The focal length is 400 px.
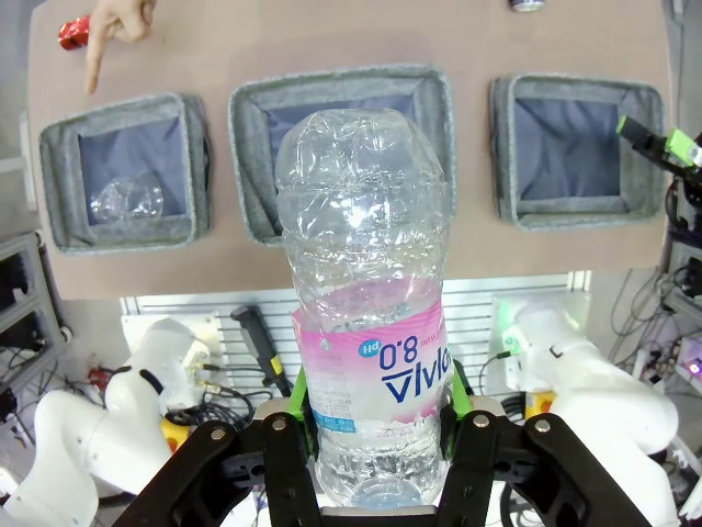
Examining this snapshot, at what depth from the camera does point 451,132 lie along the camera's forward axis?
19.03 inches

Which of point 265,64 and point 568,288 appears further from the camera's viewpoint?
point 568,288

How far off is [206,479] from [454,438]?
0.234 ft

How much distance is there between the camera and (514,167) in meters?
0.492

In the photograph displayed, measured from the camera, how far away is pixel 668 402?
0.470 meters

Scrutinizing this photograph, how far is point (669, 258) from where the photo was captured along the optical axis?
1.517 metres

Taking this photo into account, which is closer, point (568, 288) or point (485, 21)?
point (485, 21)

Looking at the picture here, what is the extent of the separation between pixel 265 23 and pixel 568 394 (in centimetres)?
70.8

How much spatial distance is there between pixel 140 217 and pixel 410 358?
0.618m

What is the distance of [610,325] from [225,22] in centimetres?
198.4

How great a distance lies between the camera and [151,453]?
1.644 feet

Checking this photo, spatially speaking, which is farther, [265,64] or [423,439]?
[265,64]

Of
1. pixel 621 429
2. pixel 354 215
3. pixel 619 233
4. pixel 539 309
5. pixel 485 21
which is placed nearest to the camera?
pixel 354 215

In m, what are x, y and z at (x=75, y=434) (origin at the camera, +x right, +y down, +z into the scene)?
(-0.422, 0.249, 0.456)

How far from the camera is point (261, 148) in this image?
549mm

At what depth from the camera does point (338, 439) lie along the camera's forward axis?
0.117m

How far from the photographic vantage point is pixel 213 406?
870 mm

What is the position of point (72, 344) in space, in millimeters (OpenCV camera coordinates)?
(-1497, 397, 1709)

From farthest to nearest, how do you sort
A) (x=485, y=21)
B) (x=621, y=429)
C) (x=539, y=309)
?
(x=539, y=309) > (x=485, y=21) > (x=621, y=429)

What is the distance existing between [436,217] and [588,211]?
23.39 inches

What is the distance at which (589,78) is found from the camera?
0.450 meters

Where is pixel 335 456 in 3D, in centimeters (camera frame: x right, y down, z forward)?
(-0.7, 6.1, 12.0)

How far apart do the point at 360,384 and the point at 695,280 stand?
6.457 ft
